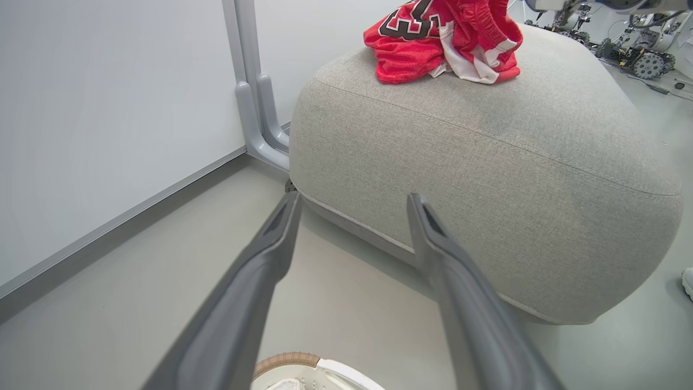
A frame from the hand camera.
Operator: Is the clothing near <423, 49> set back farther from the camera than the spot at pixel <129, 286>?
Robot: no
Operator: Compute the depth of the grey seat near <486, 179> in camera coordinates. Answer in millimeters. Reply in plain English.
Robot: Roughly 320 mm from the viewpoint.
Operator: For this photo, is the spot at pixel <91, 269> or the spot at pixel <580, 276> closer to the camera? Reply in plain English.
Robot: It's the spot at pixel <580, 276>.
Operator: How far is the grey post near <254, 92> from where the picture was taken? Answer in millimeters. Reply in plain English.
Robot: It's about 646 mm away.
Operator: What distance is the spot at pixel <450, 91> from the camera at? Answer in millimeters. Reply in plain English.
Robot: The spot at pixel <450, 91> sits about 361 mm away.
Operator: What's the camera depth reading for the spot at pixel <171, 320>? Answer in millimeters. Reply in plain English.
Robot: Approximately 419 mm.
